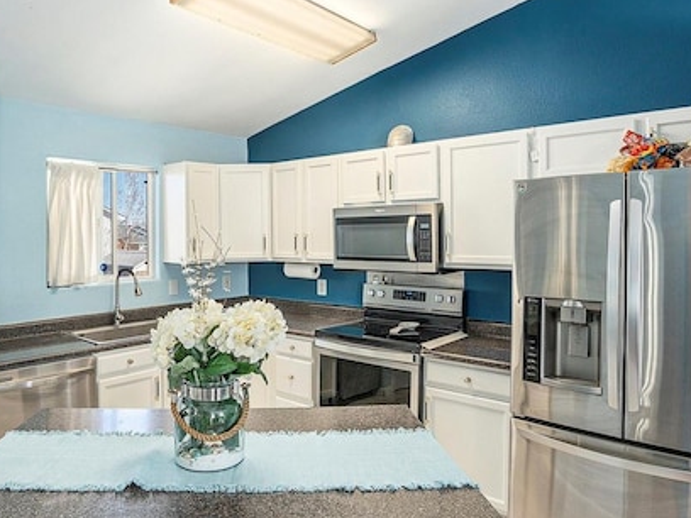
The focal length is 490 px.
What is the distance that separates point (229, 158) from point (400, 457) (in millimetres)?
3521

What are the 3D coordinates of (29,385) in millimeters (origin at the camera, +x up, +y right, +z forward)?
(-692, -1729, 2523)

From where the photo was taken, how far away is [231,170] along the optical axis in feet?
12.8

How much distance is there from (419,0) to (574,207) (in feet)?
4.86

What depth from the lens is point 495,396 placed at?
273cm

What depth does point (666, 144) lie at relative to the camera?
7.55 feet

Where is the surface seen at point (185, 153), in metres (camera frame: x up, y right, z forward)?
(0.90, -1.37, 4.02)

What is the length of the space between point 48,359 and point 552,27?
352cm

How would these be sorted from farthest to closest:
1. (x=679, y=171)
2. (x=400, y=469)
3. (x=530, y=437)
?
(x=530, y=437) > (x=679, y=171) > (x=400, y=469)

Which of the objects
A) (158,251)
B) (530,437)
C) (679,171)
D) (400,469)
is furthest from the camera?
(158,251)

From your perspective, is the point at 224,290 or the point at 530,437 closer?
the point at 530,437

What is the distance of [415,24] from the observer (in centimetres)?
313

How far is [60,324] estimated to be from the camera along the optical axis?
321cm

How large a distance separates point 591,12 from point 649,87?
1.78 feet

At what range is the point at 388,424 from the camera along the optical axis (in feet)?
5.66

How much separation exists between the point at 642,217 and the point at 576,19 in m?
1.50

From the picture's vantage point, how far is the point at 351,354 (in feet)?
10.4

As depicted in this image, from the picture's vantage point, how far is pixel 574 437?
2.35 metres

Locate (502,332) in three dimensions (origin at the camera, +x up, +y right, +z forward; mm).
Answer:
(-450, 947, 3277)

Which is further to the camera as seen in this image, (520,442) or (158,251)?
(158,251)

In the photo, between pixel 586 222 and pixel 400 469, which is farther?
pixel 586 222

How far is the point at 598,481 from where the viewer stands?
226 centimetres

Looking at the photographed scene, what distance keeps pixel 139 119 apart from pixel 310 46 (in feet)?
5.06
